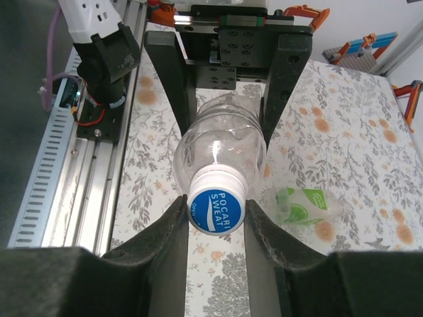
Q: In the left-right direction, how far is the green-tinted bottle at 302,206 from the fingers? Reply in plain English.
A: The left/right gap between the gripper fingers and the green-tinted bottle at 302,206 measures 5.4 inches to the right.
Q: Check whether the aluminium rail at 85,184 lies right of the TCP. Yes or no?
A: no
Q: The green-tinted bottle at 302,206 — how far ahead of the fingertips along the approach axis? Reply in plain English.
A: Along the gripper's pointing direction, the green-tinted bottle at 302,206 lies ahead of the fingertips by 7.0 inches.
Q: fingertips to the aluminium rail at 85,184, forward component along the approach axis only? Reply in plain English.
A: Along the gripper's pointing direction, the aluminium rail at 85,184 lies ahead of the fingertips by 7.4 inches.
